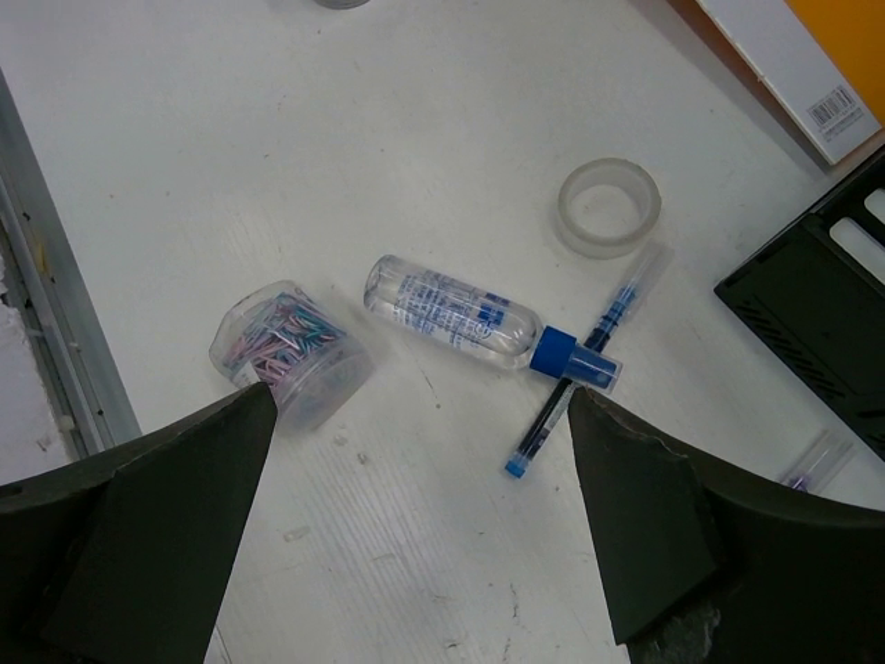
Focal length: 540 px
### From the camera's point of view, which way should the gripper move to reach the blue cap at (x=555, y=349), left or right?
right

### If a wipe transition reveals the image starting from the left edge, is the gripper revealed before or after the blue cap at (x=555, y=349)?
before

